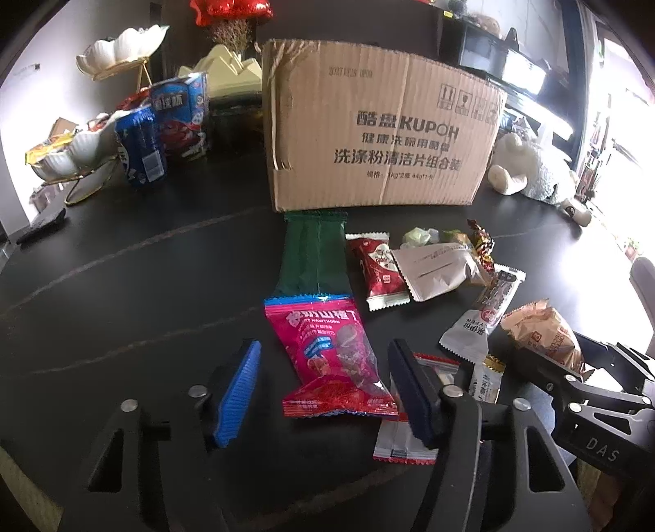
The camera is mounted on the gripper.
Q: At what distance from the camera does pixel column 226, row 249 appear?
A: about 192 millimeters
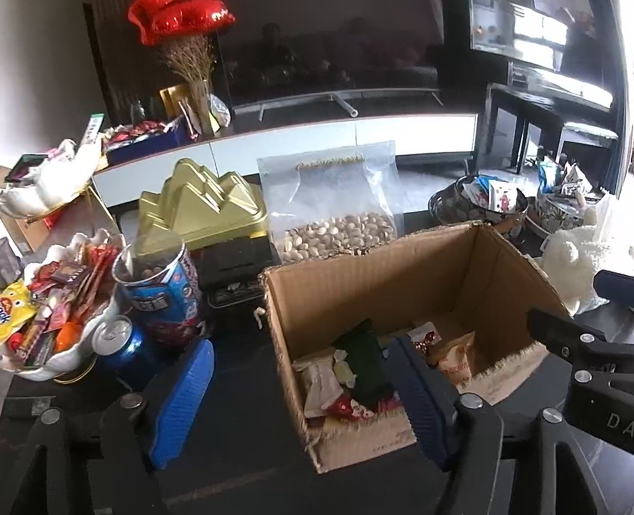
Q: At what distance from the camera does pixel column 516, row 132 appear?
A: about 1509 millimeters
